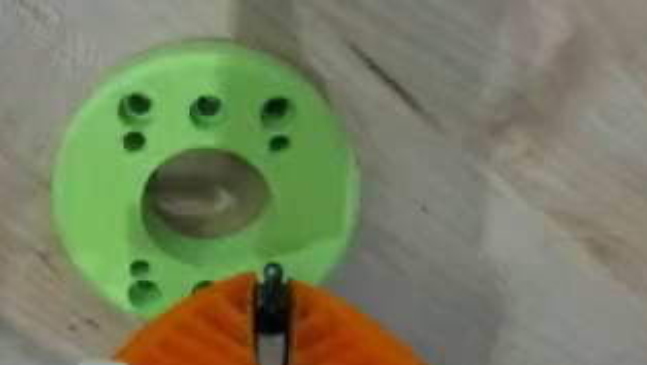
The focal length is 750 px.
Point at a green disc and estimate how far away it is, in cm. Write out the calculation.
Pixel: (209, 100)
Endpoints: (54, 202), (346, 142)
Span in the image = sqrt((346 - 54)^2 + (202 - 142)^2) = 298 px
Actual span: about 8.4 cm
Depth = focal length * actual span / span in the image = 750 * 8.4 / 298 = 21.1 cm
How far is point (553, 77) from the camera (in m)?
0.221
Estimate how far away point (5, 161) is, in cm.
22.8
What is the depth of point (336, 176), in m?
0.212
